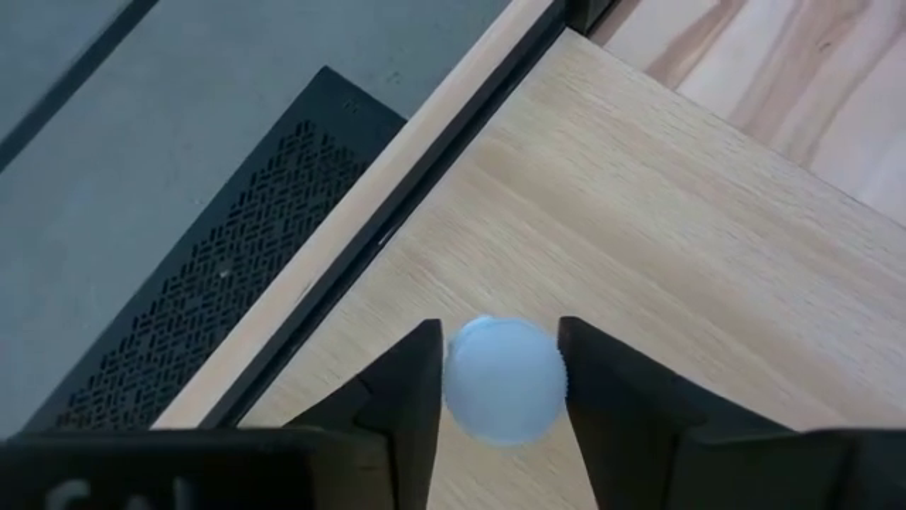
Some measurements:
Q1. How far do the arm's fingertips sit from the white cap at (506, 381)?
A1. Around 1.7 cm, I'd say.

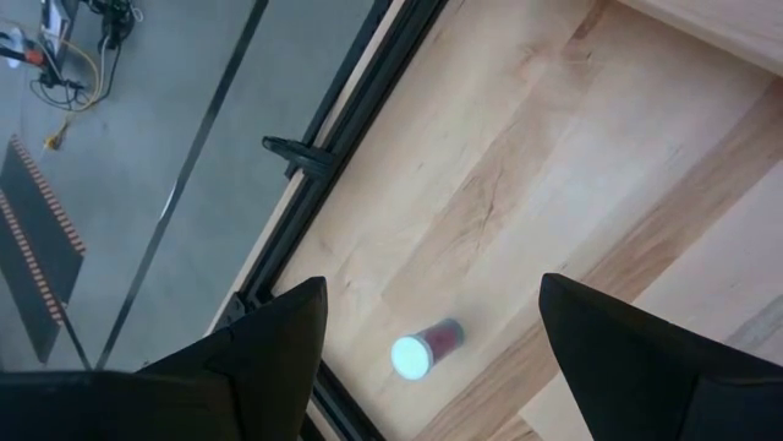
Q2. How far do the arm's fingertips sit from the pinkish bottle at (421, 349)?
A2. Around 13.9 cm, I'd say.

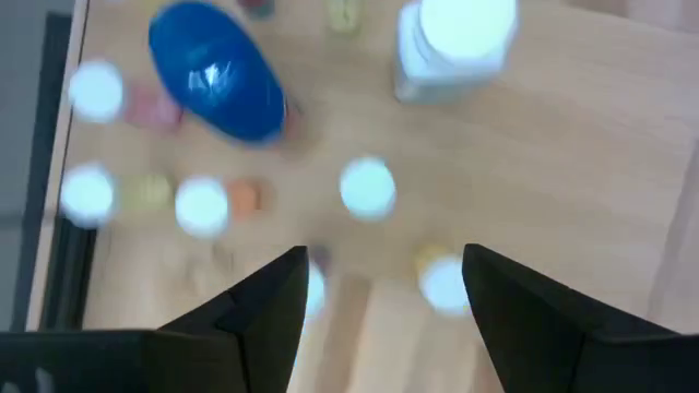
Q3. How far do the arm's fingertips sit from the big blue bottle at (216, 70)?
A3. Around 9.5 cm, I'd say.

